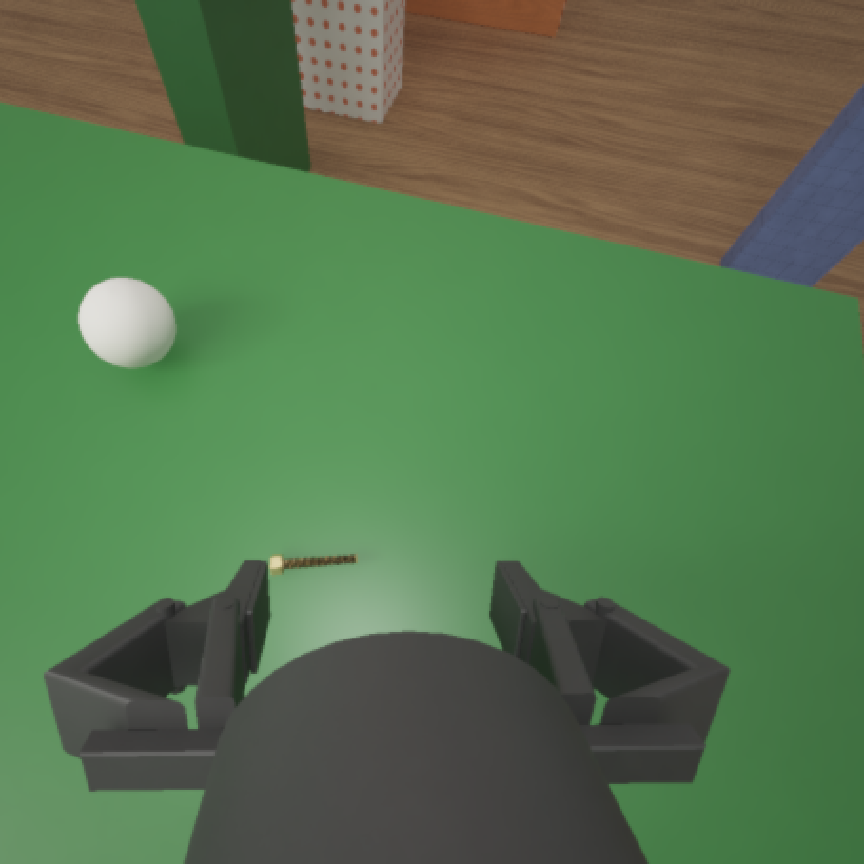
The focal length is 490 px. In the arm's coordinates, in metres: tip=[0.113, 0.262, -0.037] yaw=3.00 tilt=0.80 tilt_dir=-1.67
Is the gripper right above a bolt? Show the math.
Bolt: at (307, 562)
Where the gripper would land, going straight down: (379, 611)
Offset right in the picture ≈ -0.030 m
Offset up in the picture ≈ 0.019 m
Picture right, in the arm's axes = (cos(yaw), sin(yaw)) = (cos(3.00), sin(3.00)) = (-0.990, 0.141)
Picture up, in the arm's axes = (-sin(yaw), cos(yaw)) = (-0.141, -0.990)
Move = offset right × picture right + offset up × picture up = -0.030 × (-0.990, 0.141) + 0.019 × (-0.141, -0.990) = (0.027, -0.023) m
New position = tip + move = (0.113, 0.262) + (0.027, -0.023) = (0.140, 0.239) m
Distance to move = √(0.027² + (-0.023)²) = 0.035 m
Lined up (within 0.02 m)? 0.035 ≥ 0.02, so no
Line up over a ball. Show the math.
Ball: at (126, 322)
Where the gripper would land, going straight down: (379, 611)
Offset right in the picture ≈ -0.113 m
Offset up in the picture ≈ 0.122 m
Picture right, in the arm's axes = (cos(yaw), sin(yaw)) = (cos(3.00), sin(3.00)) = (-0.990, 0.141)
Picture up, in the arm's axes = (-sin(yaw), cos(yaw)) = (-0.141, -0.990)
Move = offset right × picture right + offset up × picture up = -0.113 × (-0.990, 0.141) + 0.122 × (-0.141, -0.990) = (0.095, -0.137) m
New position = tip + move = (0.113, 0.262) + (0.095, -0.137) = (0.208, 0.125) m
Distance to move = √(0.095² + (-0.137)²) = 0.167 m
Lined up to begin with (within 0.02 m)? 0.167 ≥ 0.02, so no
